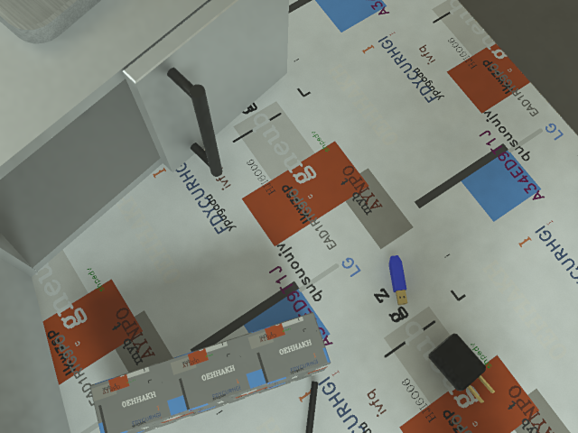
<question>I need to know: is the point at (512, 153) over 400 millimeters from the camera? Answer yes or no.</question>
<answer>yes</answer>
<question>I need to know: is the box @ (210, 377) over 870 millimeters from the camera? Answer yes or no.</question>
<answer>no</answer>
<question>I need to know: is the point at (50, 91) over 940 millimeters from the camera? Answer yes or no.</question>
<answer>no</answer>
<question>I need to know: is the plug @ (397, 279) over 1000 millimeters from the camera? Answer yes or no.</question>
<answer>no</answer>
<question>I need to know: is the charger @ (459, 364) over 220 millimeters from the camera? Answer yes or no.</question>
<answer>yes</answer>
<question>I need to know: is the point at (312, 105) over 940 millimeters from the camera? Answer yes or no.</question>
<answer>no</answer>
